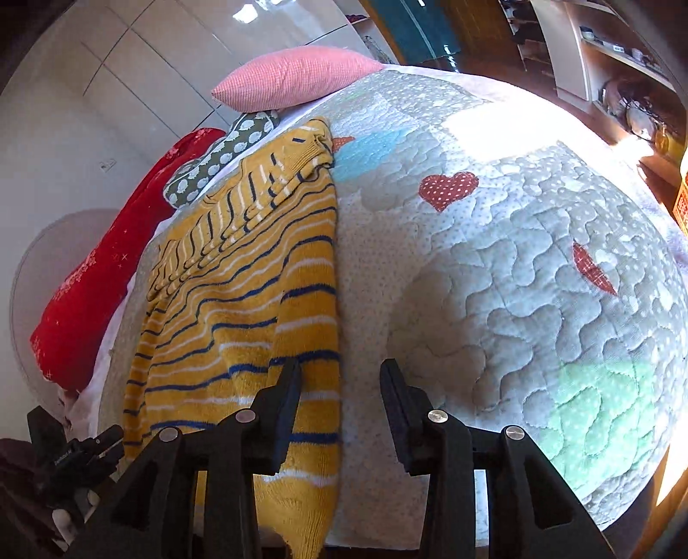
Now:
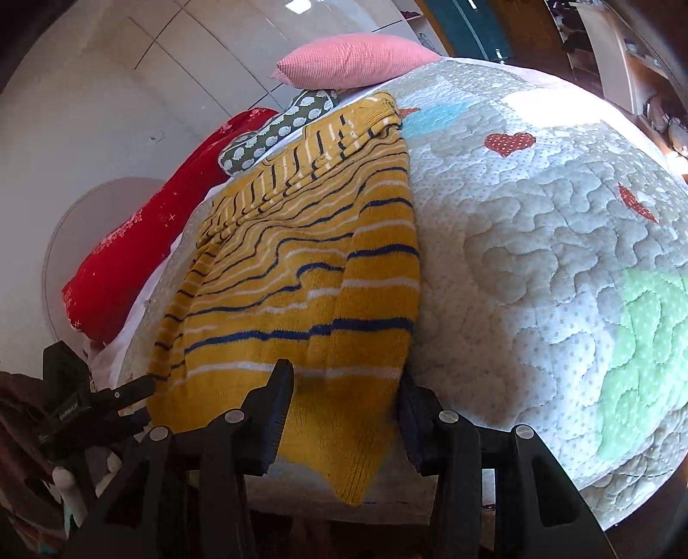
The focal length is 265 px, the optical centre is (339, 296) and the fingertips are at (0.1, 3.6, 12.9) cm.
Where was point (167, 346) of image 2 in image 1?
[135, 412]
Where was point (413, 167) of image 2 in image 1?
[341, 224]
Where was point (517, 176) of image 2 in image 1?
[452, 240]
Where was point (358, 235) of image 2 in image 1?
[282, 327]
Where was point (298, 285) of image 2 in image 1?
[232, 377]
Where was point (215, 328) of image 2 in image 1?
[172, 409]
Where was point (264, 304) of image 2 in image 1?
[209, 389]
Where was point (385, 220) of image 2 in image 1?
[306, 305]
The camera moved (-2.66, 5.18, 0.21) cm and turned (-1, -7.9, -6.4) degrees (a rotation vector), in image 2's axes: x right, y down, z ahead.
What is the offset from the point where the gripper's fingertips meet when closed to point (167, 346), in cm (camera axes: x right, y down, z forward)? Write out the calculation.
Match in image 1: (135, 412)
Lens distortion: too large to triangulate
Estimated depth ≈ 25.6 cm
Right of the camera ≈ -19.9 cm
Down from the camera ≈ 5.8 cm
From the fingertips = (right, down, depth) − fingertips = (-19.9, 5.8, 25.6) − (0.1, 3.6, 12.9) = (-20.0, 2.2, 12.7) cm
Between the fingers? no
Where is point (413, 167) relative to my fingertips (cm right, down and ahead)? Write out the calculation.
Match in image 1: (341, 224)
Lens distortion: too large to triangulate
Estimated depth ≈ 20.3 cm
Right of the camera ≈ 6.4 cm
Down from the camera ≈ -11.2 cm
From the fingertips = (right, down, depth) − fingertips = (6.4, -11.2, 20.3) − (0.1, 3.6, 12.9) = (6.3, -14.8, 7.4) cm
Between the fingers? no
